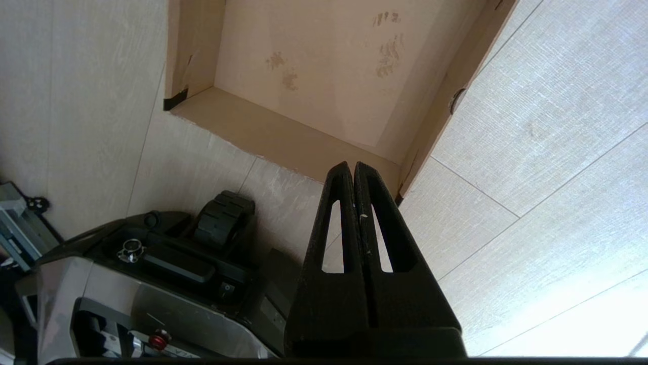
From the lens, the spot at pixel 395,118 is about four hundred sixty-six millimetres away.
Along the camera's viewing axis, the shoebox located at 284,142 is four hundred fifty-four millimetres out.
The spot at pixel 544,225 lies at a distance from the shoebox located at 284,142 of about four hundred eleven millimetres.
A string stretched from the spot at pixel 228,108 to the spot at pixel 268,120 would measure fifty-nine millimetres.
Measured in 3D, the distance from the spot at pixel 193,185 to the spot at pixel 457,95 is five hundred fifteen millimetres.
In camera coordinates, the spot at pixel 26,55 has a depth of five hundred ninety-two millimetres.
